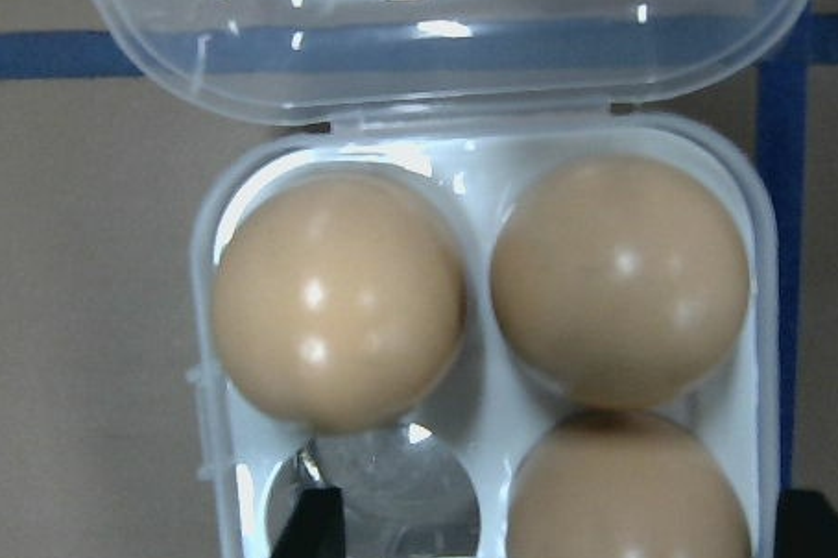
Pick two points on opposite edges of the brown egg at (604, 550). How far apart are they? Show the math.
Actual size ~ 4.0 cm
Endpoints: (506, 550), (750, 550)
Size in pixels = 750 - 506 = 244 px
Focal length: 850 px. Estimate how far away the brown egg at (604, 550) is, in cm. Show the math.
Distance from the camera = focal length * actual size / size in pixels = 850 * 4.0 / 244 = 13.9 cm
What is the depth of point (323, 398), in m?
0.126
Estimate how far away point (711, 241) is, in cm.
12.7
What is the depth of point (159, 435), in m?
0.190
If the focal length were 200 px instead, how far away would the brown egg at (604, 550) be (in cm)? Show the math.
Distance from the camera = focal length * actual size / size in pixels = 200 * 4.0 / 244 = 3.3 cm
